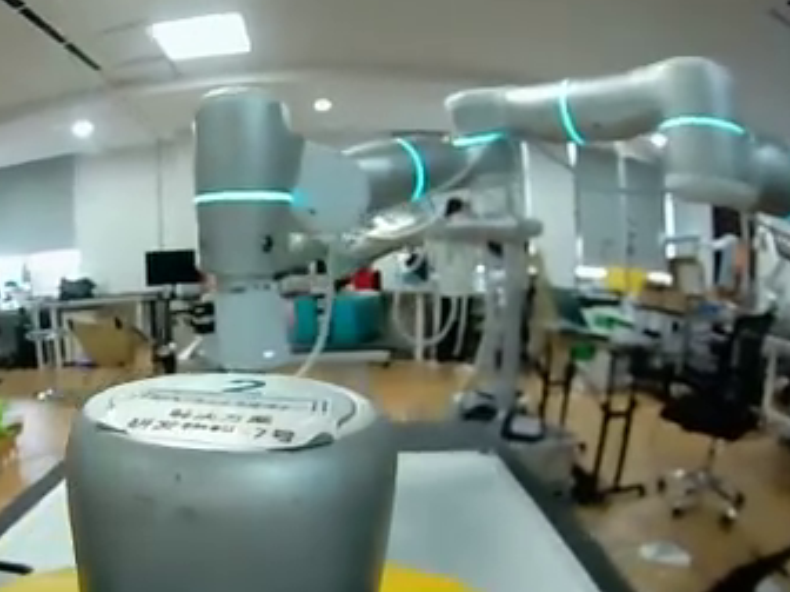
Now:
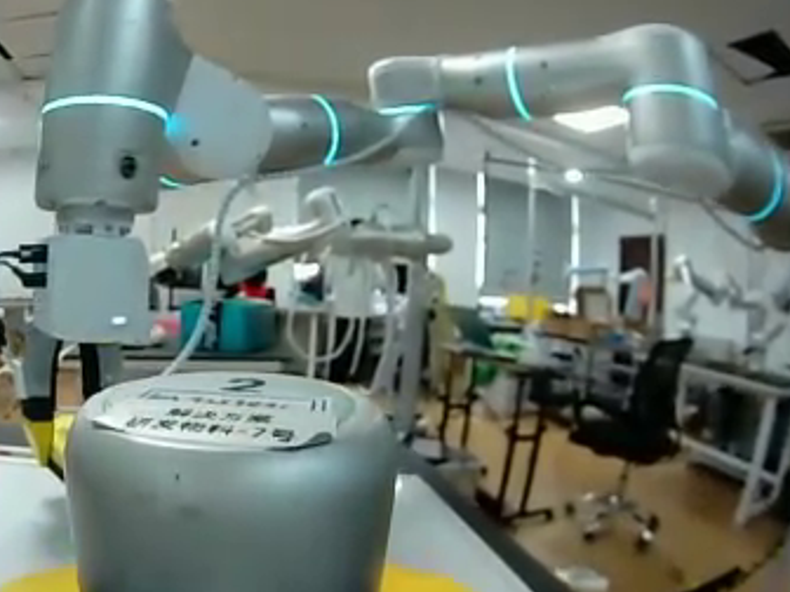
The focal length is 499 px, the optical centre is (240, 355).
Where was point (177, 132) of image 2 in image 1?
[298, 205]
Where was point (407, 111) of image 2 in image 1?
[481, 141]
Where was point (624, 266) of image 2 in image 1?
[716, 232]
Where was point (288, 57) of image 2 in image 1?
[370, 45]
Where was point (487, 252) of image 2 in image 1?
[584, 223]
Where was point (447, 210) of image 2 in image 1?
[543, 181]
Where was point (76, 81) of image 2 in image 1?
[219, 177]
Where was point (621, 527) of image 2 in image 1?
[707, 503]
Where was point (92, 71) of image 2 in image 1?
[231, 171]
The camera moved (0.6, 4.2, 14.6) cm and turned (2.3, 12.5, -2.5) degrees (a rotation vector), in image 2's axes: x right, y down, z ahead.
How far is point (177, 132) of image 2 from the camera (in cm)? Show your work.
Same point in image 1: (298, 205)
Lens distortion: too large to triangulate
Depth ~ 37.2 cm
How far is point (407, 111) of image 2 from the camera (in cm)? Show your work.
Same point in image 1: (481, 141)
Lens distortion: too large to triangulate
Depth ~ 59.3 cm
